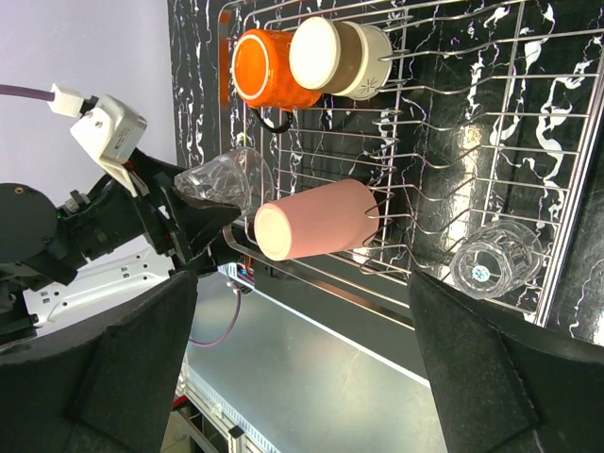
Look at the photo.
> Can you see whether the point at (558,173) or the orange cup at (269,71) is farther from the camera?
Looking at the point at (558,173) and the orange cup at (269,71), the one further back is the orange cup at (269,71).
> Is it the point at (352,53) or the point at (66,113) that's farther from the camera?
For the point at (352,53) versus the point at (66,113), the deeper object is the point at (352,53).
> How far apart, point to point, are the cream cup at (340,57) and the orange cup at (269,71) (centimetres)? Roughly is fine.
The cream cup at (340,57) and the orange cup at (269,71) are 9 cm apart.
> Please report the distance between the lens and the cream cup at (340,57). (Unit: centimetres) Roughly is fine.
The cream cup at (340,57) has a depth from the camera of 34 cm.
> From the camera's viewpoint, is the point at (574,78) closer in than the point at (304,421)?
Yes.
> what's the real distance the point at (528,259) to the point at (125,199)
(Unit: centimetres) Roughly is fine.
A string stretched from the point at (528,259) to the point at (125,199) would measure 36 cm.
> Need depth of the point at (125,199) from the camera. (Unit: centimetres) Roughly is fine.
The depth at the point at (125,199) is 33 cm.
